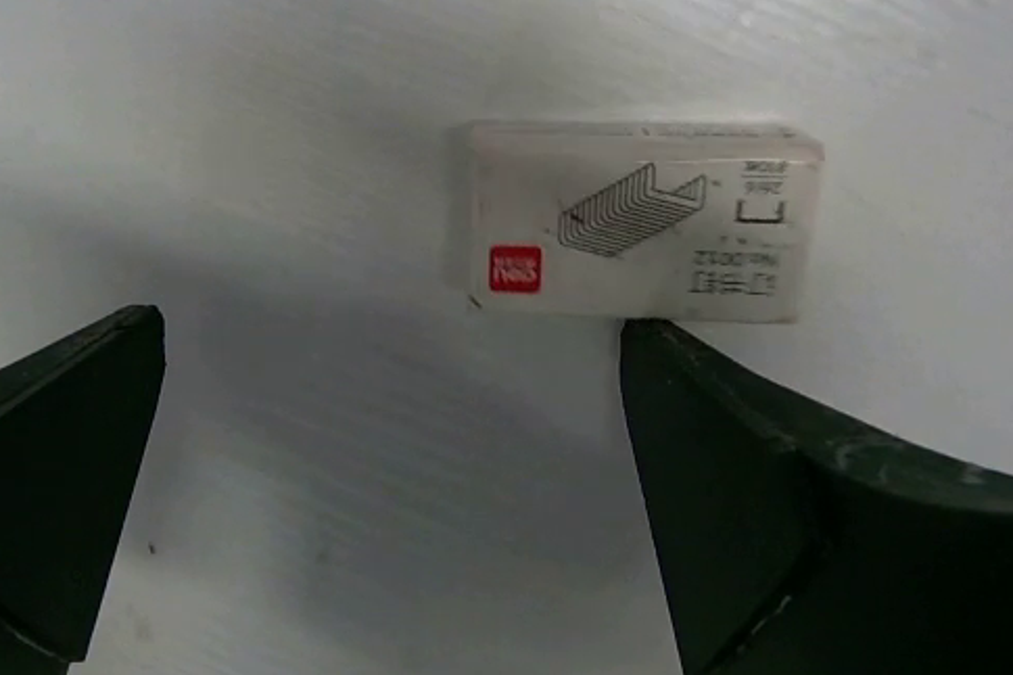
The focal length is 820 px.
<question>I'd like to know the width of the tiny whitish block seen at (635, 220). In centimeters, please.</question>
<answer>3.2 cm</answer>
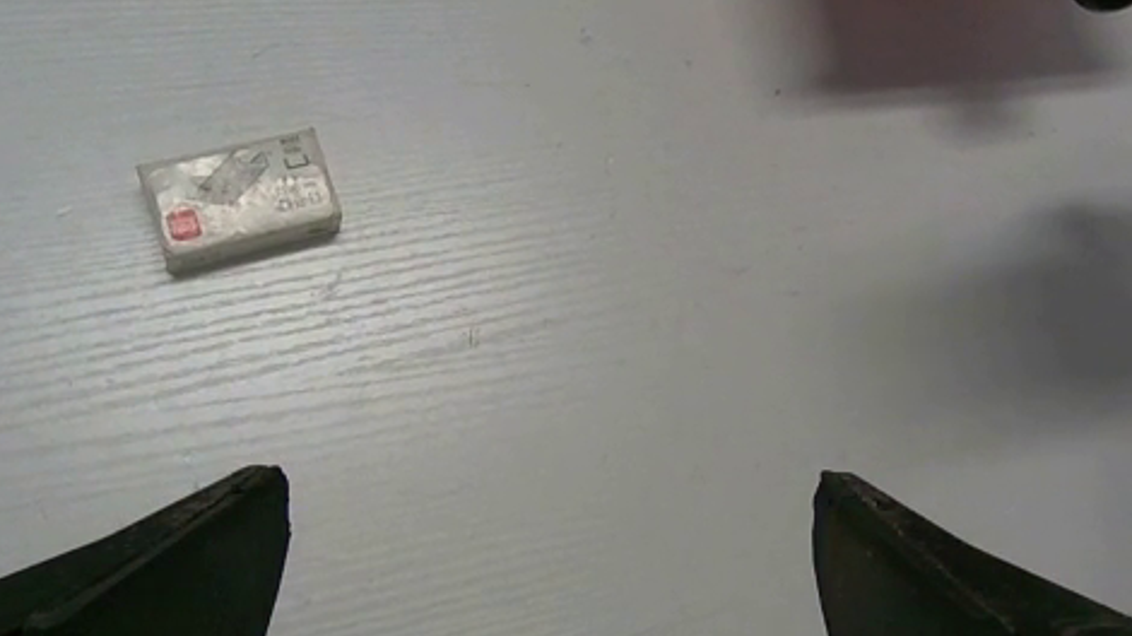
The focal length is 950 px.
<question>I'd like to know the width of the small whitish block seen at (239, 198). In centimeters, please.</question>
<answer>3.4 cm</answer>
